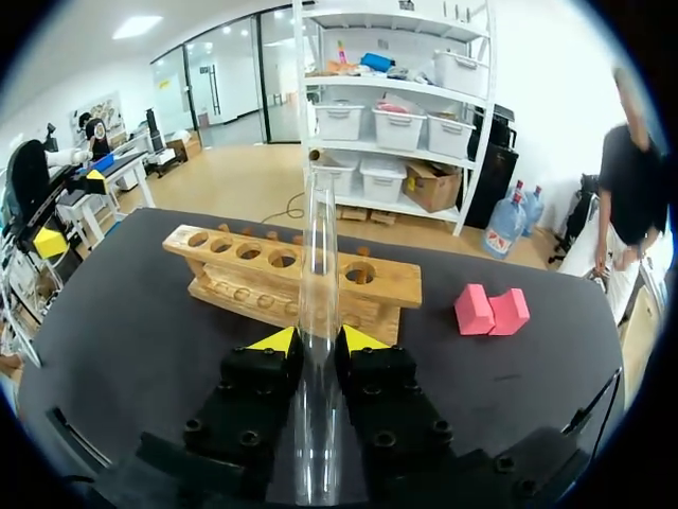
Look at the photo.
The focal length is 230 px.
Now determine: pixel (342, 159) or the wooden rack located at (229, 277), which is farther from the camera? pixel (342, 159)
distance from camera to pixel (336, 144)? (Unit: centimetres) about 128.8 centimetres
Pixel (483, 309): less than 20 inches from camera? yes
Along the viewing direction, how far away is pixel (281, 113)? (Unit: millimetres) about 2971 millimetres
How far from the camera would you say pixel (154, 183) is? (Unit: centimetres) about 256.4 centimetres
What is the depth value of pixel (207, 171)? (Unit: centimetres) about 261.2 centimetres
